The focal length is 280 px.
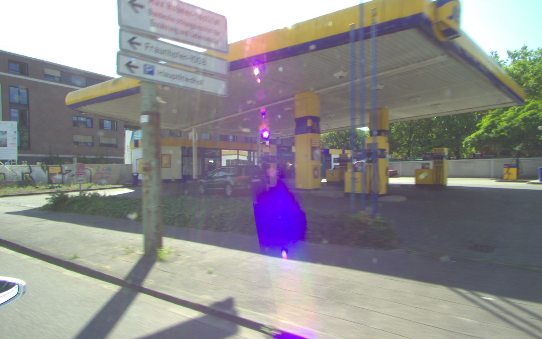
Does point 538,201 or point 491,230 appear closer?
point 491,230

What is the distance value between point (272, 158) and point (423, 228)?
9.92 m

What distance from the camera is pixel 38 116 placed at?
40.6 m

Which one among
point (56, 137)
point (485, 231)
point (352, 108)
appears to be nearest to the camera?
point (352, 108)

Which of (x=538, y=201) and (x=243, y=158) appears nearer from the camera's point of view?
(x=538, y=201)

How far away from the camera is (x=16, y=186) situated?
19183 mm

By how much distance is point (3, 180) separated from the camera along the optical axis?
22.3 meters

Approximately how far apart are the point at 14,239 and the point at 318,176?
1078 centimetres

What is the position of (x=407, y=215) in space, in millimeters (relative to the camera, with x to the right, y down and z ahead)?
(3851, 1109, 7859)

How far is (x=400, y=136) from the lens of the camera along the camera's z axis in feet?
158

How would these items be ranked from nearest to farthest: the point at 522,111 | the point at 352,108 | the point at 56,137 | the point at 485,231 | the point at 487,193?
1. the point at 352,108
2. the point at 485,231
3. the point at 487,193
4. the point at 522,111
5. the point at 56,137

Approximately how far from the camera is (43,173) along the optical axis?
23950 mm

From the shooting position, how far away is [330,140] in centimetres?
4336

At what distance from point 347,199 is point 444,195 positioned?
4.77 meters

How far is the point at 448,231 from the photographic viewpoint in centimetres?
617

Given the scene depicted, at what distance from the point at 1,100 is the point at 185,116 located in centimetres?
3654

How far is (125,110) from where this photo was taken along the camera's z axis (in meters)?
16.9

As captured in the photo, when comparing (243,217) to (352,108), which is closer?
(352,108)

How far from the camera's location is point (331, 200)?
35.3ft

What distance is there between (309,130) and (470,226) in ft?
25.3

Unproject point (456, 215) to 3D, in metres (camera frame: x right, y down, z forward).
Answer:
(5.17, 1.11, 7.77)

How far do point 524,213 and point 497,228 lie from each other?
292 cm

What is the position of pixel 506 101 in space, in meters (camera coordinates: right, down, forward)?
(13.49, -4.04, 15.93)
